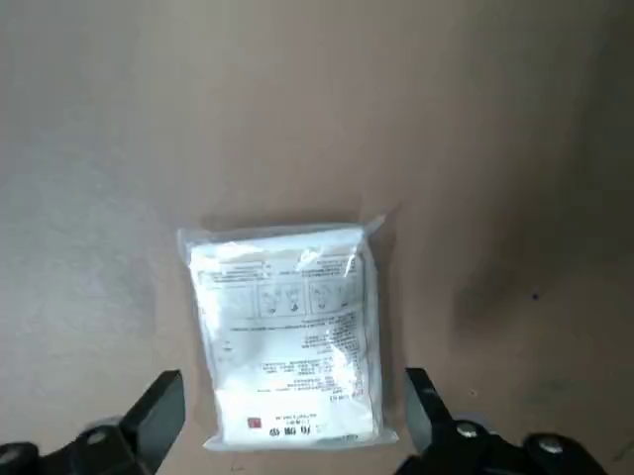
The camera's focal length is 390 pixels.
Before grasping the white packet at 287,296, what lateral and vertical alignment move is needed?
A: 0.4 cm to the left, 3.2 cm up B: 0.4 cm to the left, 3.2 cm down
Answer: A
